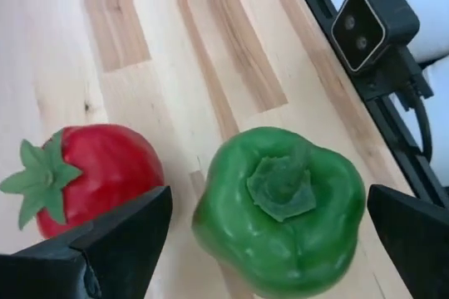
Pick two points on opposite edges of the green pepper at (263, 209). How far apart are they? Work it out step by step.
True span ≈ 6.4 cm
Opposite edges: (205, 190), (356, 241)
Span in the image = √((356 - 205)² + (241 - 190)²) = 159 px
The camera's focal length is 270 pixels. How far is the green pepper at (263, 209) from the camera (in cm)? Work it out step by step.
Depth = focal length · true span / span in the image = 270 · 6.4 / 159 = 10.9 cm
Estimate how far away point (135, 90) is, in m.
0.20
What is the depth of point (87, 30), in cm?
22.0
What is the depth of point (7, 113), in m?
0.20
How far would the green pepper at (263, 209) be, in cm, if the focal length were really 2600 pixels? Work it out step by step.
Depth = focal length · true span / span in the image = 2600 · 6.4 / 159 = 104.7 cm
